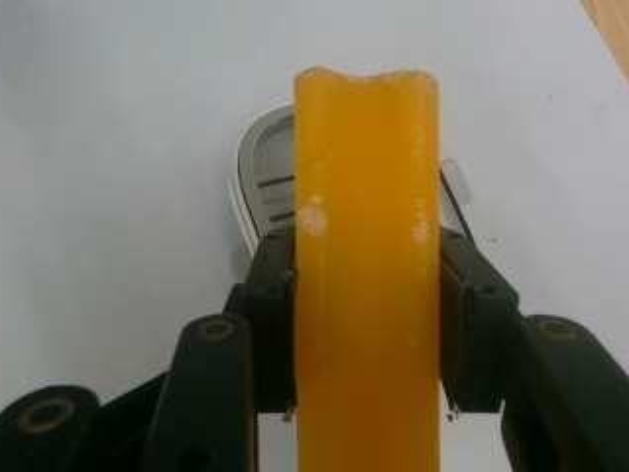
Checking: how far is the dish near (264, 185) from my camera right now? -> 187 mm
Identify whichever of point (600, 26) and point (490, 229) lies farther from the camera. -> Point (600, 26)
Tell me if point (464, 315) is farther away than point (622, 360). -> No
